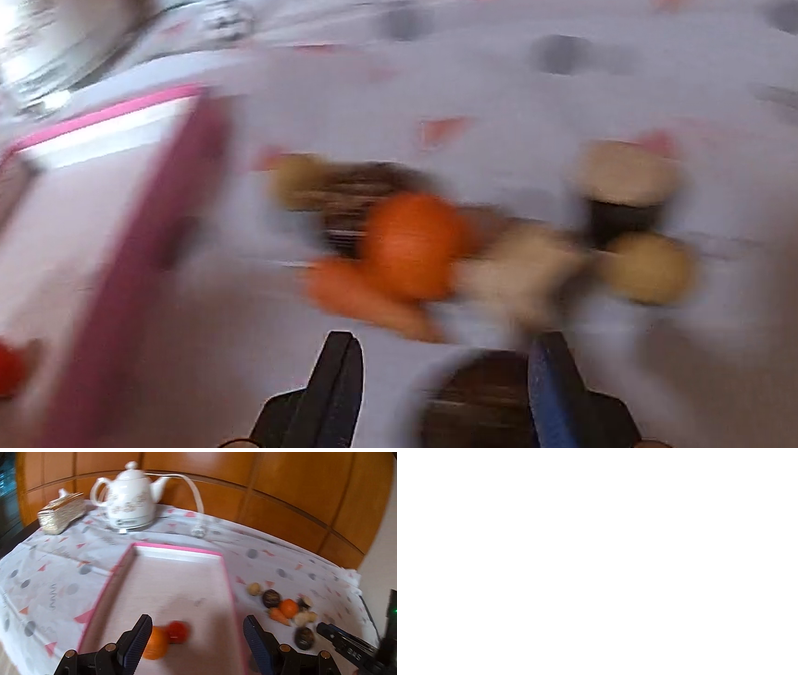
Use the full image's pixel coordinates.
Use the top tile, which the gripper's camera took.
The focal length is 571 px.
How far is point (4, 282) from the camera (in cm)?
25.9
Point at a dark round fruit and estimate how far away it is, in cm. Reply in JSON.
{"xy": [481, 429], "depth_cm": 14.1}
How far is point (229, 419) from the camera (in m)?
0.178
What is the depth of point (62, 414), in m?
0.160
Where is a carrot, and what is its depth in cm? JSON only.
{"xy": [370, 295], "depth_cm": 19.2}
